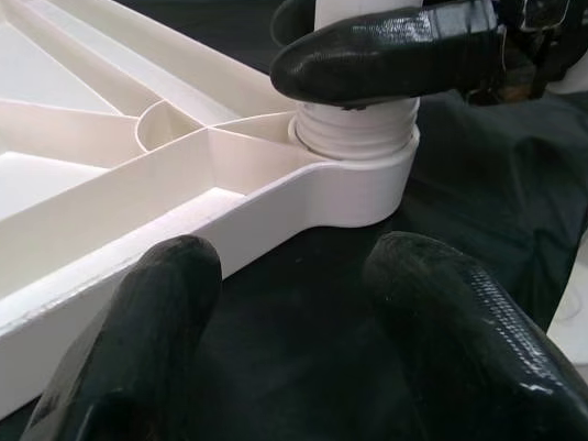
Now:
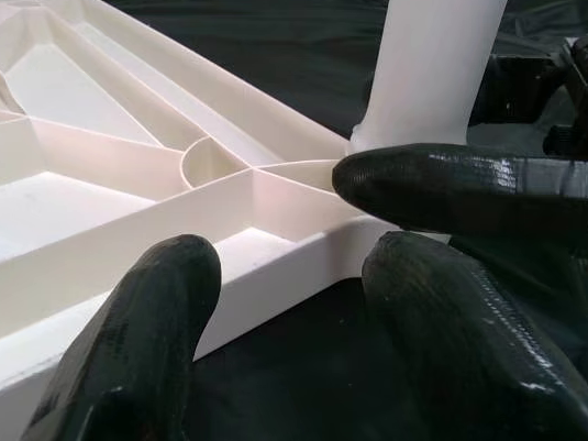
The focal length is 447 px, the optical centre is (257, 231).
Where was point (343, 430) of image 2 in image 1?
[305, 358]
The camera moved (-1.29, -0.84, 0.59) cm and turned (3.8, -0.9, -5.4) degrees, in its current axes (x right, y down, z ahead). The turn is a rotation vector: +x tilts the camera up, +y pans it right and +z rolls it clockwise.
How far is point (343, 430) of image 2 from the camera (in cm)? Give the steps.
Same point in image 1: (305, 358)
Lens distortion: small
Corrected for the turn = (305, 358) rotated by (-3.8, 0.9, 5.4) degrees = (299, 395)
Disparity in x = 299 - 343 = -44 px
Pixels from centre = 299 - 257 = 42 px
Depth = (focal length * move right - pixels from centre * move ahead) / disparity = (447 * (-1.29) - 42 * 0.59) / (-44) = (-576.63 - 24.78) / (-44) = -601.41 / (-44) = 13.7 cm
